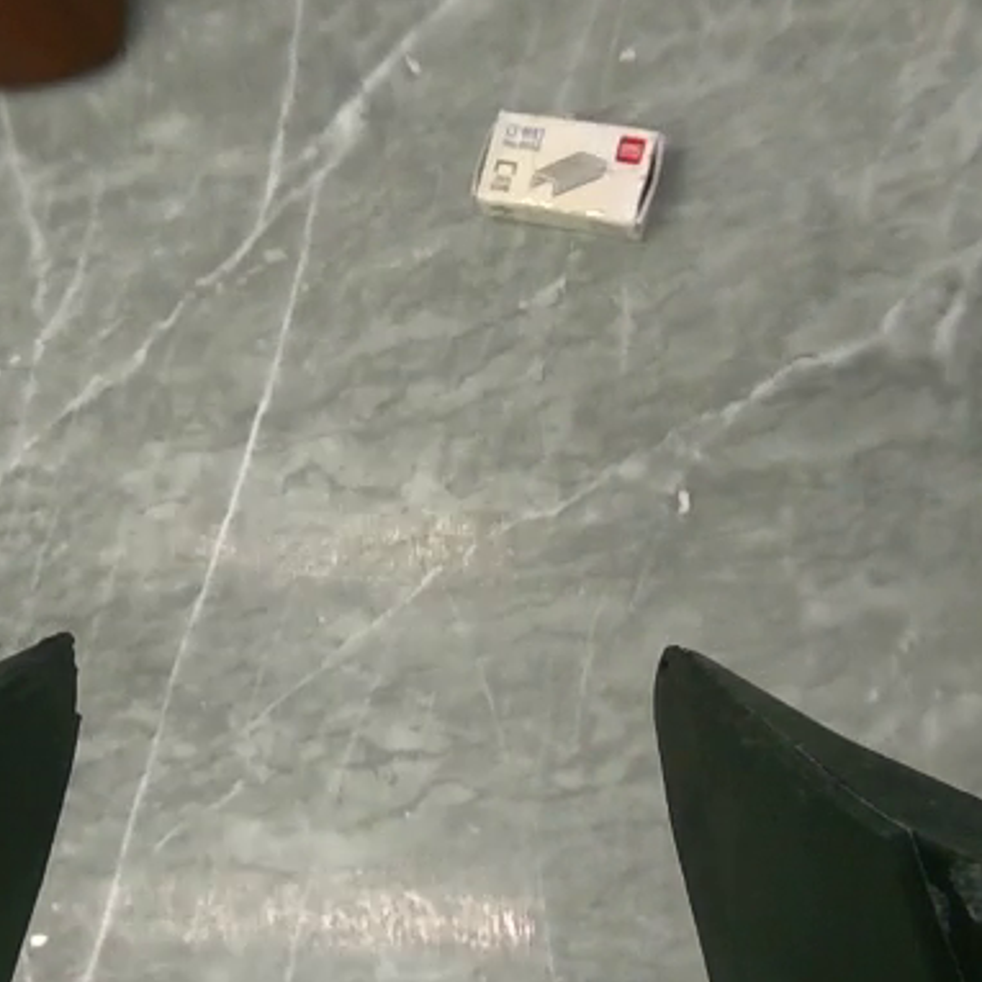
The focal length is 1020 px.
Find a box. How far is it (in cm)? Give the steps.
Location: (548, 170)
Opposite edges: (482, 159), (655, 186)
Size in pixels = √((655 - 482)² + (186 - 159)²) = 175 px
Physical size ≈ 5.7 cm
Distance from the camera = focal length · physical size / size in pixels = 1020 · 5.7 / 175 = 33.2 cm
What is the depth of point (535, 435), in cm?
33.9
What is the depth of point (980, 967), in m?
0.066
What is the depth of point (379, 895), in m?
0.344
